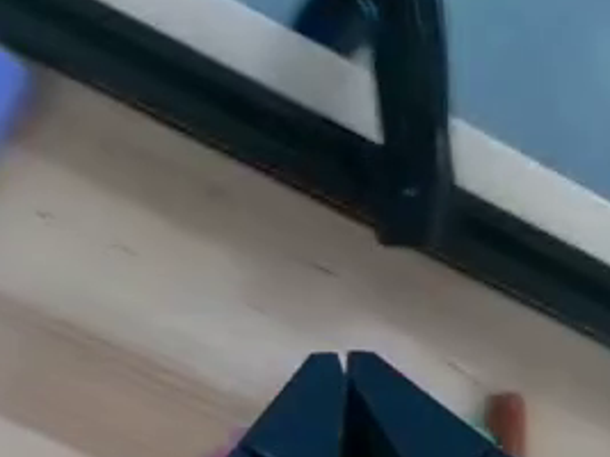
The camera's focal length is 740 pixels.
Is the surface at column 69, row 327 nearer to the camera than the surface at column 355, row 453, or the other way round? the surface at column 355, row 453
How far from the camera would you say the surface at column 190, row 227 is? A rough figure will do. approx. 22 cm
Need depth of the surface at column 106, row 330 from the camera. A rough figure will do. approx. 21 cm
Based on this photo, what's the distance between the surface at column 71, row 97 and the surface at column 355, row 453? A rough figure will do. approx. 16 cm
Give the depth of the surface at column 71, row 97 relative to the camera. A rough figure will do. approx. 22 cm
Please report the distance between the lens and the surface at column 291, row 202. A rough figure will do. approx. 23 cm
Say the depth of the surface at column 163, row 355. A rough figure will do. approx. 22 cm
